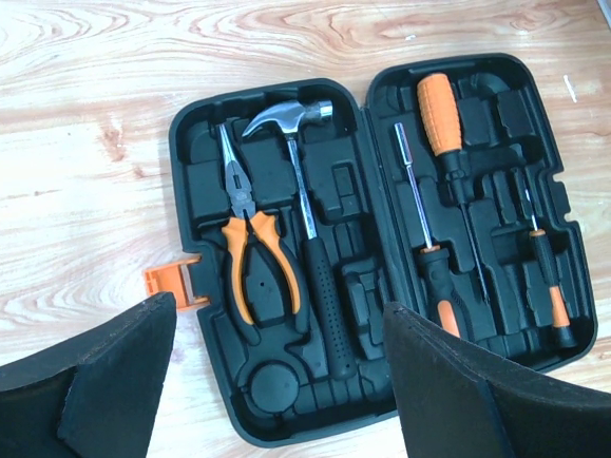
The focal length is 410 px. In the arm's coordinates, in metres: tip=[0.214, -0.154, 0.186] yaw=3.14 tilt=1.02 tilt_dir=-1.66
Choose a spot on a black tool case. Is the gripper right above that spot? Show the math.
Black tool case: at (284, 400)
Where the gripper would land: (253, 310)
Offset right in the picture ≈ 0.025 m
Offset up in the picture ≈ -0.064 m
Picture right, in the arm's axes = (cos(yaw), sin(yaw)) = (cos(3.14), sin(3.14)) = (-1.000, 0.002)
Picture up, in the arm's axes = (-sin(yaw), cos(yaw)) = (-0.002, -1.000)
Move = offset right × picture right + offset up × picture up = 0.025 × (-1.000, 0.002) + (-0.064) × (-0.002, -1.000) = (-0.025, 0.064) m
Goal = tip + move = (0.214, -0.154) + (-0.025, 0.064) = (0.189, -0.090) m
Length of the move = √((-0.025)² + 0.064²) = 0.069 m
Lined up (within 0.02 m)? 0.069 ≥ 0.02, so no
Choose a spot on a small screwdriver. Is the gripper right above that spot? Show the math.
Small screwdriver: at (539, 240)
Where the gripper would land: (253, 310)
Offset right in the picture ≈ 0.226 m
Offset up in the picture ≈ 0.059 m
Picture right, in the arm's axes = (cos(yaw), sin(yaw)) = (cos(3.14), sin(3.14)) = (-1.000, 0.002)
Picture up, in the arm's axes = (-sin(yaw), cos(yaw)) = (-0.002, -1.000)
Move = offset right × picture right + offset up × picture up = 0.226 × (-1.000, 0.002) + 0.059 × (-0.002, -1.000) = (-0.226, -0.059) m
Goal = tip + move = (0.214, -0.154) + (-0.226, -0.059) = (-0.012, -0.213) m
Length of the move = √((-0.226)² + (-0.059)²) = 0.234 m
Lined up (within 0.02 m)? 0.234 ≥ 0.02, so no
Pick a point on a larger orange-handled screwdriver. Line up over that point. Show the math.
Larger orange-handled screwdriver: at (436, 100)
Where the gripper would land: (253, 310)
Offset right in the picture ≈ 0.138 m
Offset up in the picture ≈ 0.165 m
Picture right, in the arm's axes = (cos(yaw), sin(yaw)) = (cos(3.14), sin(3.14)) = (-1.000, 0.002)
Picture up, in the arm's axes = (-sin(yaw), cos(yaw)) = (-0.002, -1.000)
Move = offset right × picture right + offset up × picture up = 0.138 × (-1.000, 0.002) + 0.165 × (-0.002, -1.000) = (-0.138, -0.165) m
Goal = tip + move = (0.214, -0.154) + (-0.138, -0.165) = (0.076, -0.319) m
Length of the move = √((-0.138)² + (-0.165)²) = 0.215 m
Lined up to begin with (within 0.02 m)? 0.215 ≥ 0.02, so no
